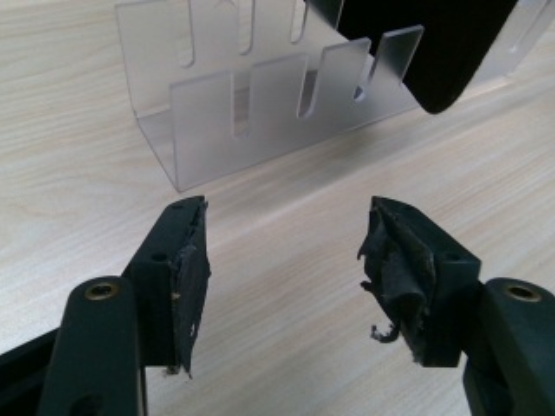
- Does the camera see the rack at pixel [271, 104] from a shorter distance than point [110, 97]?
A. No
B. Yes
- B
